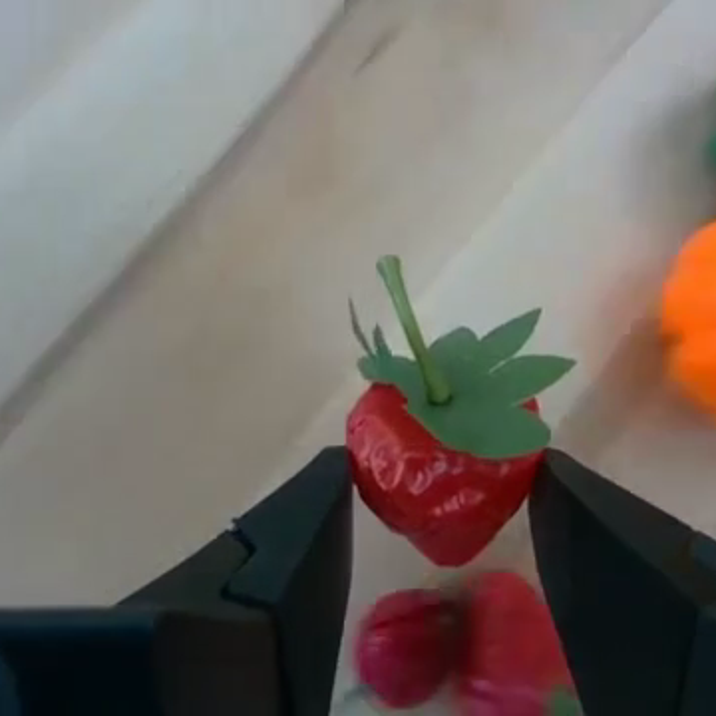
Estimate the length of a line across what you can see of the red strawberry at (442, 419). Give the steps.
True size ≈ 2.9 cm
Edge pixels: (366, 391), (539, 456)
Apparent size = √((539 - 366)² + (456 - 391)²) = 185 px
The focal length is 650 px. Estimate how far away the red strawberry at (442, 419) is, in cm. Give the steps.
Depth = focal length × true size / apparent size = 650 × 2.9 / 185 = 10.2 cm
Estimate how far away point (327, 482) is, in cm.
9.0
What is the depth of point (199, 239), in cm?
13.9
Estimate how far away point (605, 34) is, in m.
0.16
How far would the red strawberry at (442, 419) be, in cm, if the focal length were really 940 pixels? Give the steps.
Depth = focal length × true size / apparent size = 940 × 2.9 / 185 = 14.7 cm
